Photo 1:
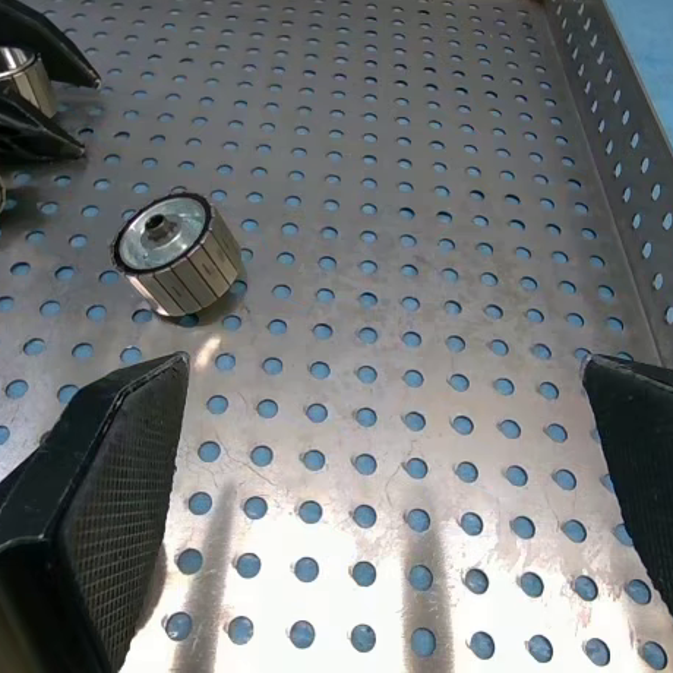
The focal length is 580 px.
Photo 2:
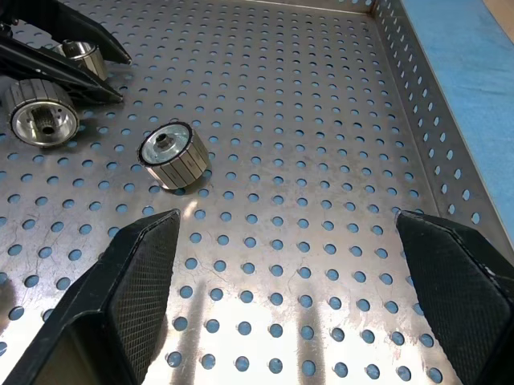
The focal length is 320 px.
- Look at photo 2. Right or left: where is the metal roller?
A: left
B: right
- A
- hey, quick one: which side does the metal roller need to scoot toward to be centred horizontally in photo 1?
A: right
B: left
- A
